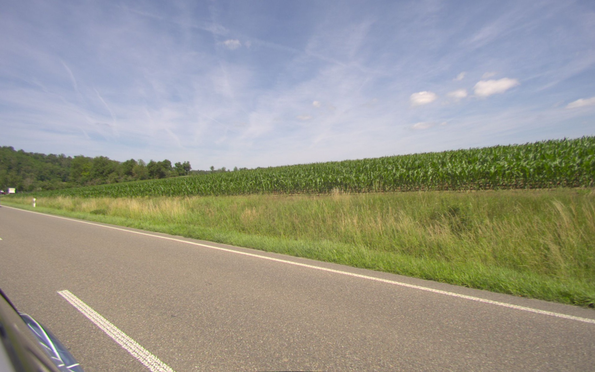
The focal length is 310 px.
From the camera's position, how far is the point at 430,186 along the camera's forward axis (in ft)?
35.8

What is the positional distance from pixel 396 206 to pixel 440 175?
9.61 ft

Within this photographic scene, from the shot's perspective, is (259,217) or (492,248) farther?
(259,217)

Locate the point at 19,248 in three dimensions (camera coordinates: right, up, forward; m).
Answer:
(-7.30, -1.66, 8.27)

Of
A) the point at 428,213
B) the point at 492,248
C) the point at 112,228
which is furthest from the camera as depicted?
the point at 112,228

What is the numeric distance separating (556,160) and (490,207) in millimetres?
4151

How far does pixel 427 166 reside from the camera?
1305cm

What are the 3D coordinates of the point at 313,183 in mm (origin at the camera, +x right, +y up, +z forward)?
(939, 91, 14126)

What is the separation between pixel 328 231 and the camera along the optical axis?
956cm

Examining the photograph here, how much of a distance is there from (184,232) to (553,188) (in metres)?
11.1

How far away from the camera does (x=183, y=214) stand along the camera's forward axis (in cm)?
1477

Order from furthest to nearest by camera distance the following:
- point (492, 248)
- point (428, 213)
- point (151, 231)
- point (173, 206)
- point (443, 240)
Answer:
point (173, 206)
point (151, 231)
point (428, 213)
point (443, 240)
point (492, 248)

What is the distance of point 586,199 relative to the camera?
7202mm

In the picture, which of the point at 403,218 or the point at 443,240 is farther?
the point at 403,218

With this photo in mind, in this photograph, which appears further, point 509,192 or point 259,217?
point 259,217

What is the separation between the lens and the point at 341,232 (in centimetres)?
931

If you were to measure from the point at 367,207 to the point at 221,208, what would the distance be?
24.3ft

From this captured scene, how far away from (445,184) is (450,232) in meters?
6.37

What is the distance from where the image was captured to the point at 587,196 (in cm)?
724

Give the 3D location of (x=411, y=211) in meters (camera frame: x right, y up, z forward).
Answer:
(3.48, -0.77, 9.09)

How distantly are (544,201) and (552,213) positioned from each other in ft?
1.83

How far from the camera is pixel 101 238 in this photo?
1014 cm

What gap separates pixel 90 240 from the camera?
9.84 meters
